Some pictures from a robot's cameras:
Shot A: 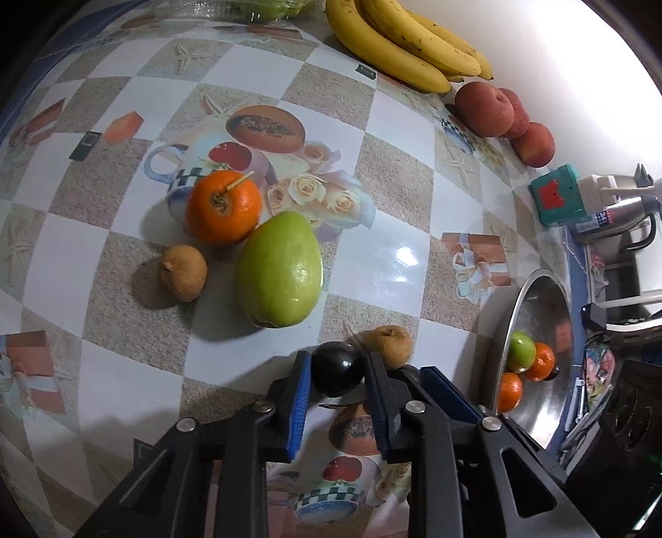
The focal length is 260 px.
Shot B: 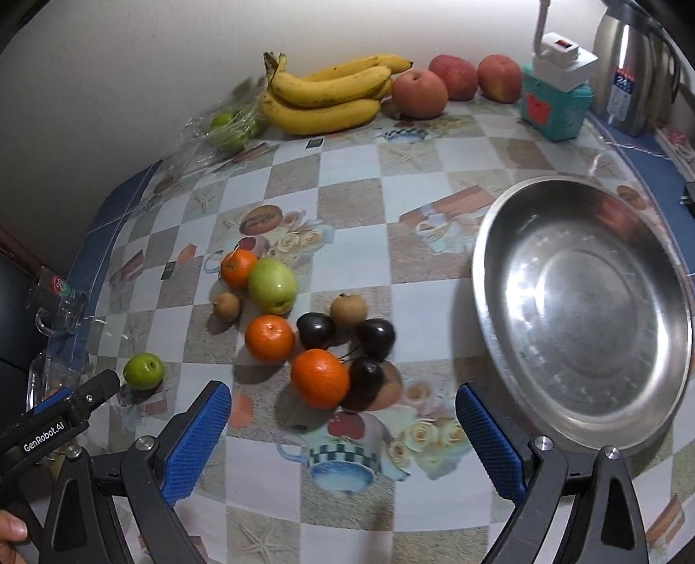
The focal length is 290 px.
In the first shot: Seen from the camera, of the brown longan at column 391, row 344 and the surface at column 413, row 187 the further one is the surface at column 413, row 187.
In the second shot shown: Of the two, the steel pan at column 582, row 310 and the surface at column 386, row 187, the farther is the surface at column 386, row 187.
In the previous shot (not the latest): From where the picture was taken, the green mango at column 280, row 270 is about 9.8 cm away.
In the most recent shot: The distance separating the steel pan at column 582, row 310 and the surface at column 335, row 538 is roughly 25.8 cm.
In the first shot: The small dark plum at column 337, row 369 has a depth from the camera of 11.7 cm.
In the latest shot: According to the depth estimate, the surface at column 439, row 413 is 16.9 cm from the camera.
